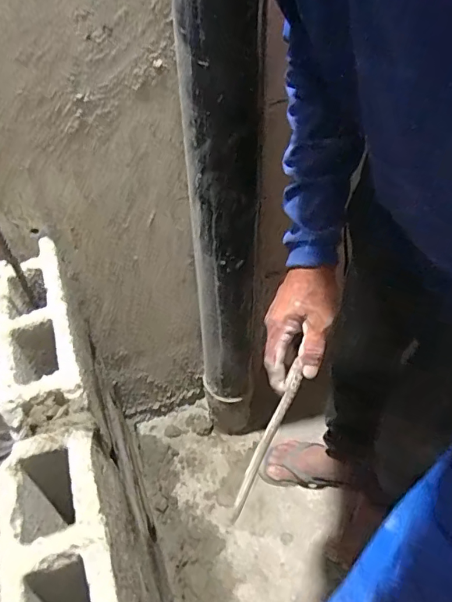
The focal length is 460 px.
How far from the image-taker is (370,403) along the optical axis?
0.896m

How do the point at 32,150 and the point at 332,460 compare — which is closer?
the point at 32,150

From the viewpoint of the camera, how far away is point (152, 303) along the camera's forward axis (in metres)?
0.938

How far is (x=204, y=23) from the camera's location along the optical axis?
1.635ft

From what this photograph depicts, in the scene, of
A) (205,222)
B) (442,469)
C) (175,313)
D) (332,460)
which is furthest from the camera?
(332,460)

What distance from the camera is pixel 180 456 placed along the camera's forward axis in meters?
1.172

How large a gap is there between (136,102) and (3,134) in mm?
182

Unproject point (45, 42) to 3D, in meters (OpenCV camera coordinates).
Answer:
(-0.220, -0.315, 0.559)

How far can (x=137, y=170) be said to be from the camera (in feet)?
2.362

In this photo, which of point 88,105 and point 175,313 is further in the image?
point 175,313

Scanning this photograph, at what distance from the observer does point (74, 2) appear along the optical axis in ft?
1.778

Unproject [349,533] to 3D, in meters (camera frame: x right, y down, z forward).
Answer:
(0.275, 0.518, 1.024)

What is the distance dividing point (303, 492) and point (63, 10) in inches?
40.83

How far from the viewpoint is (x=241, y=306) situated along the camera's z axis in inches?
33.20

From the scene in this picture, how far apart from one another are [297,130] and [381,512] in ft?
2.933

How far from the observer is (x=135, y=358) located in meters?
1.032

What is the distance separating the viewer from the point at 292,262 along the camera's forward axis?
492mm

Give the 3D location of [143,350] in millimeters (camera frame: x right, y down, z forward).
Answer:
(-184, 110, 1023)

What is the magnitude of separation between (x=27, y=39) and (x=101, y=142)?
15.4 centimetres

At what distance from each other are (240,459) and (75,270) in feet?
2.137

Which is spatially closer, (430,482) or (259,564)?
(430,482)

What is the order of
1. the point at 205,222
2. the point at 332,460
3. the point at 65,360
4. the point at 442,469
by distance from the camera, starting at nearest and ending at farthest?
the point at 442,469, the point at 65,360, the point at 205,222, the point at 332,460

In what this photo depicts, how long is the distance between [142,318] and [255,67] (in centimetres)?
55.7
